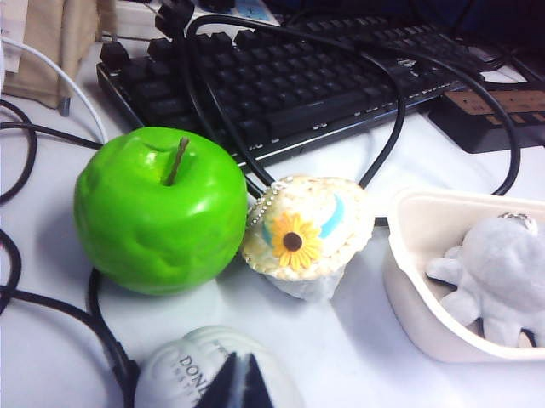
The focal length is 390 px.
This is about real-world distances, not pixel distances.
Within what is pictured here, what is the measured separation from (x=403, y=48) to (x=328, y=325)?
0.349 metres

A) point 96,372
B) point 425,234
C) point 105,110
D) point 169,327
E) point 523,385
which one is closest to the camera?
point 96,372

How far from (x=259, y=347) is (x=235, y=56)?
25.3 cm

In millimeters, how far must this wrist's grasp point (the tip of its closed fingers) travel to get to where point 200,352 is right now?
57

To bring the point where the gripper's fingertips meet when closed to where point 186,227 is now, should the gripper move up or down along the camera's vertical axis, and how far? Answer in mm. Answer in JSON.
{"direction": "up", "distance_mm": 29}

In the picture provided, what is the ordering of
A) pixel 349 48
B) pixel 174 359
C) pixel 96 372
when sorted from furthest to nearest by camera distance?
pixel 349 48 → pixel 96 372 → pixel 174 359

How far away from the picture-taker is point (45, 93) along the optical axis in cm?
28.1

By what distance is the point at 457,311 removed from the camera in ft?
0.758

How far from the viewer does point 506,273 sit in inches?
8.60

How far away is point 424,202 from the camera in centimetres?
25.4

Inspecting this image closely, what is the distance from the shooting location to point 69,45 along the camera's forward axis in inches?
10.62

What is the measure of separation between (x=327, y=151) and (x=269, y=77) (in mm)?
80

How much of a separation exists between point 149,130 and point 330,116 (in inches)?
6.90

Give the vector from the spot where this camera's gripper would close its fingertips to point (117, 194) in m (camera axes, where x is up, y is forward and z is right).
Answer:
(0.042, 0.065, -0.057)

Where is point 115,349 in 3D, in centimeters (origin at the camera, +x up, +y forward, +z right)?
(-6.5, 17.4, -7.3)

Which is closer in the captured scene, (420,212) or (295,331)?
(295,331)

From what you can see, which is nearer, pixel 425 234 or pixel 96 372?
pixel 96 372

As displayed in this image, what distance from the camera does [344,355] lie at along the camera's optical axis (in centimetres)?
20.9

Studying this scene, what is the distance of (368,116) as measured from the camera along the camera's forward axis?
354mm

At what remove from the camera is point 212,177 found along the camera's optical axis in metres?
0.177

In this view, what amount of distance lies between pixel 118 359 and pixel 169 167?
8.8 centimetres

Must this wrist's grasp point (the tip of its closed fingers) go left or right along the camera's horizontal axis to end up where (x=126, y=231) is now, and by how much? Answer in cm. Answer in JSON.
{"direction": "left", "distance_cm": 5.3}

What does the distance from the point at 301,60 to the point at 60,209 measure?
0.242 metres

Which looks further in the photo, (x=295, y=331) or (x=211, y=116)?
(x=211, y=116)

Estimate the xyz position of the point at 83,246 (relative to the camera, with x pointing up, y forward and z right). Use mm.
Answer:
(-18, 175, -88)

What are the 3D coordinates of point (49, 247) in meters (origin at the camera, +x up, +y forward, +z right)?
(-0.023, 0.209, -0.123)

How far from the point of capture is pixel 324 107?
319mm
